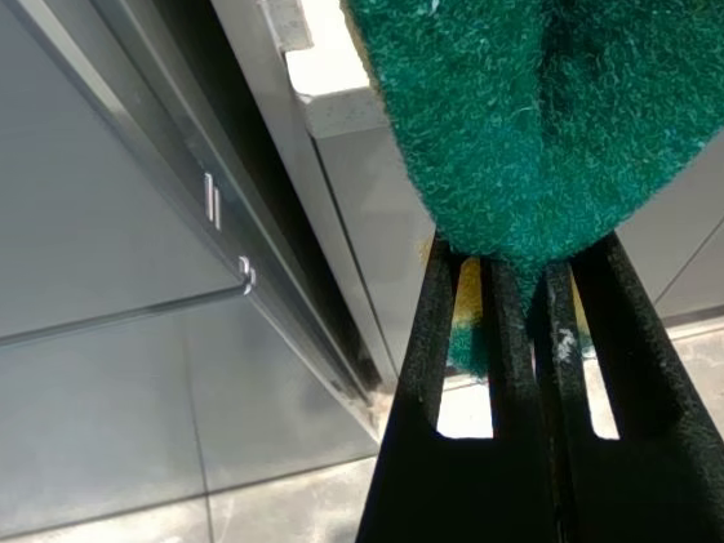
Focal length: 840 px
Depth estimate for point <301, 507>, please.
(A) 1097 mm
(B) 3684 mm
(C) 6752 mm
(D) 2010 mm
A
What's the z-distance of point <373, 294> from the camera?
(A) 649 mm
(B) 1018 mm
A
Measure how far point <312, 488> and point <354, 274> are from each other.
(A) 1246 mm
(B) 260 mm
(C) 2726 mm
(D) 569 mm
D
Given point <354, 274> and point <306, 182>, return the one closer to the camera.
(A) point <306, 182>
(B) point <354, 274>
A
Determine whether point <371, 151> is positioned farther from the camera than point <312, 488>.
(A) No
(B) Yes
A
